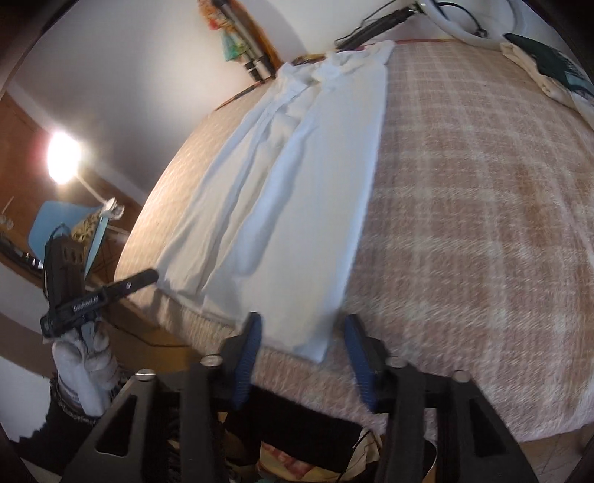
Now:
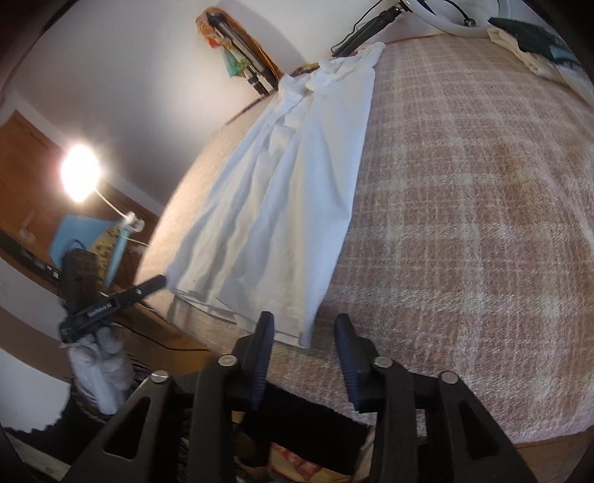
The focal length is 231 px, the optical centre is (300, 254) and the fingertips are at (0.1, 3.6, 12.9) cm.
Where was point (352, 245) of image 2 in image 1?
[377, 253]
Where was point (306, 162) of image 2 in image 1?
[312, 156]
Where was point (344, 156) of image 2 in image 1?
[360, 155]
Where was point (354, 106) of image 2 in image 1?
[369, 103]
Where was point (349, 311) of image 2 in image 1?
[378, 325]
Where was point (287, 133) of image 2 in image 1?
[291, 124]
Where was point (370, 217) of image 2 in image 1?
[396, 224]
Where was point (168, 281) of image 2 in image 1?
[159, 277]
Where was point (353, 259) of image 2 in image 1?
[379, 269]
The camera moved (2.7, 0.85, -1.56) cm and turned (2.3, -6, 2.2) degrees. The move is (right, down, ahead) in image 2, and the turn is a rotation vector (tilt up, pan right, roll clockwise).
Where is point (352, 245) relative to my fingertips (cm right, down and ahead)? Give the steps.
Same point in image 1: (377, 253)
Lens distortion: small
Without the rotation = (377, 253) rotated by (-2.3, 6, -2.2) degrees = (405, 259)
Parallax in x = 405 - 352 = 53 px
Pixels from centre = 405 - 300 = 105 px
Depth = (focal length × move right - pixels from centre × move ahead) / parallax = (231 × 2.7 - 105 × (-1.56)) / 53 = (623.7 - (-163.8)) / 53 = 787.5 / 53 = 14.9 cm
Right of the camera = (x - centre x) × depth / focal length = (352 - 300) × 14.9 / 231 = 3.4 cm
Down from the camera = (y - centre y) × depth / focal length = (245 - 254) × 14.9 / 231 = -0.6 cm
Offset = (right, down, depth) - fingertips = (3.4, -0.6, 14.9) - (0.1, 3.6, 12.9) = (3.3, -4.2, 2.0) cm
Between the fingers? no
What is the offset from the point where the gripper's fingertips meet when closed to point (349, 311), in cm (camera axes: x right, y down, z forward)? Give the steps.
Same point in image 1: (378, 325)
Lens distortion: small
Without the rotation = (378, 325) rotated by (-2.3, 6, -2.2) degrees = (410, 335)
Parallax in x = 410 - 349 = 61 px
Pixels from centre = 410 - 300 = 110 px
Depth = (focal length × move right - pixels from centre × move ahead) / parallax = (231 × 2.7 - 110 × (-1.56)) / 61 = (623.7 - (-171.6)) / 61 = 795.3 / 61 = 13.0 cm
Right of the camera ≈ 2.9 cm
Down from the camera ≈ 3.3 cm
Offset = (right, down, depth) - fingertips = (2.9, 3.3, 13.0) - (0.1, 3.6, 12.9) = (2.8, -0.3, 0.1) cm
Between the fingers? maybe
